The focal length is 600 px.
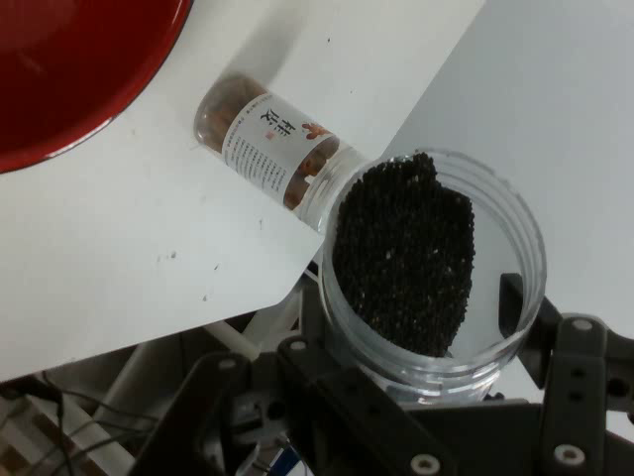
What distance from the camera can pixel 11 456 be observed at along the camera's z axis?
1.586 m

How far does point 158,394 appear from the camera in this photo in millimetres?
1620

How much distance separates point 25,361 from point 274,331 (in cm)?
93.2

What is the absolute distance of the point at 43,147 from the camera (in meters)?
0.243

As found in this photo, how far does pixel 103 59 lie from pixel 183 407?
0.190m

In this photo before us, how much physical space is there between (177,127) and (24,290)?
0.478 ft

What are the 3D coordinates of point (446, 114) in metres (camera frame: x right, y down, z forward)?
(0.216, -0.208, 1.015)

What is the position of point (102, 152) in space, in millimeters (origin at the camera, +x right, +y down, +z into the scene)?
(-132, -52, 369)

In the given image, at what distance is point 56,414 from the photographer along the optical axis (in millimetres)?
754

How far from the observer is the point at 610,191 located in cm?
92.3

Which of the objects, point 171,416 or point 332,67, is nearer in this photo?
point 171,416

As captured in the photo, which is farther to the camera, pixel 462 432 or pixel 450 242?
pixel 450 242

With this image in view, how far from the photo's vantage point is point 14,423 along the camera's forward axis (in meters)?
1.539

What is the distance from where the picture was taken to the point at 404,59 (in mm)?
703

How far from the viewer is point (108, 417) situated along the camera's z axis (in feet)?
4.842

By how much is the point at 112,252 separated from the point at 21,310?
0.241 feet

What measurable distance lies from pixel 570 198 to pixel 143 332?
0.703 meters

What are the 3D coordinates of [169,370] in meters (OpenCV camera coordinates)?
(-0.387, 0.347, 1.572)

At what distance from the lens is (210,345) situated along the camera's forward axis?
4.912ft

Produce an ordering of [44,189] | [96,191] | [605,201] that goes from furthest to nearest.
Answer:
[605,201]
[96,191]
[44,189]

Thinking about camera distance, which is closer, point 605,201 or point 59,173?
point 59,173

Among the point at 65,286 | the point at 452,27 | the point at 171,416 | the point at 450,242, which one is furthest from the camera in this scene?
the point at 452,27

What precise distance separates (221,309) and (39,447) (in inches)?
46.11
